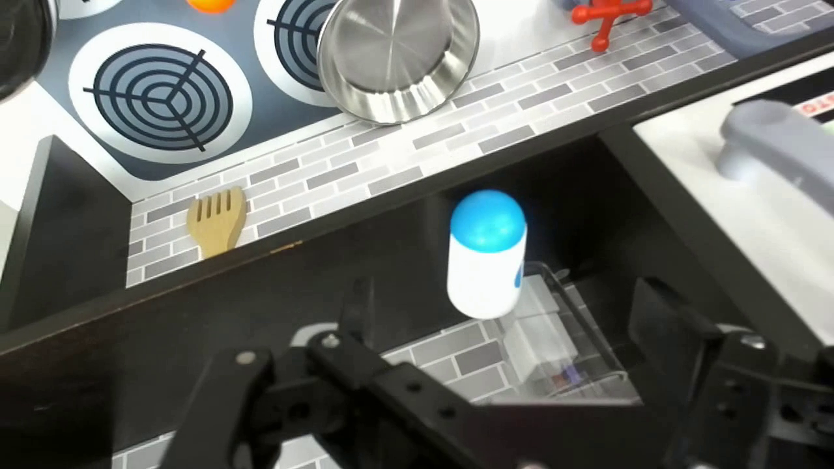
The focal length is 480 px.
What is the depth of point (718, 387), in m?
0.09
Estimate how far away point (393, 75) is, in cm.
37.8
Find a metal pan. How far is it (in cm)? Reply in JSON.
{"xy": [398, 44], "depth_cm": 36.1}
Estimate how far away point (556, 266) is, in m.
0.27
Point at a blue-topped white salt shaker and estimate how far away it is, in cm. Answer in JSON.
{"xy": [487, 238], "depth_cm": 17.2}
